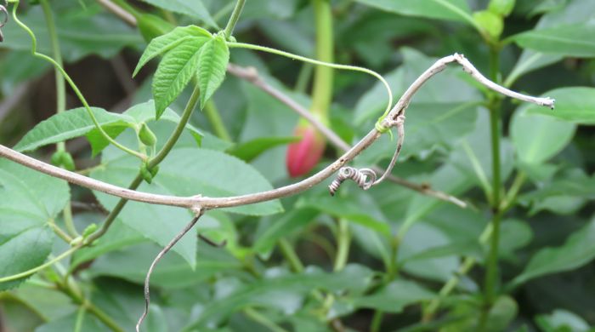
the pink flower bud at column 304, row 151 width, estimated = 1.9 centimeters
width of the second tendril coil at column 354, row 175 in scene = 0.9 centimeters
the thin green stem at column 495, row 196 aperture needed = 0.4 centimeters
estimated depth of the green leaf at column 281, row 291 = 66.8 centimeters
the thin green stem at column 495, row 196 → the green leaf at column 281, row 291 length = 12.2 centimeters
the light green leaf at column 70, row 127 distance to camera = 50.3 centimeters
